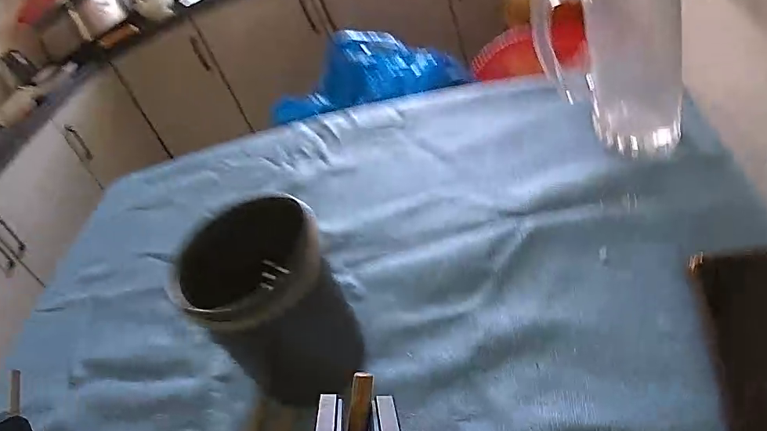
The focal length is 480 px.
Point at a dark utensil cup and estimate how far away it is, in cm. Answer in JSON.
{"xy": [302, 335], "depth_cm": 23.9}
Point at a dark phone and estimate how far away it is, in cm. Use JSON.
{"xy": [758, 288], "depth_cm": 20.9}
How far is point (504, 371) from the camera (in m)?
0.254
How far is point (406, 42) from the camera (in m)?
1.259
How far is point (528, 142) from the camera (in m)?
0.378
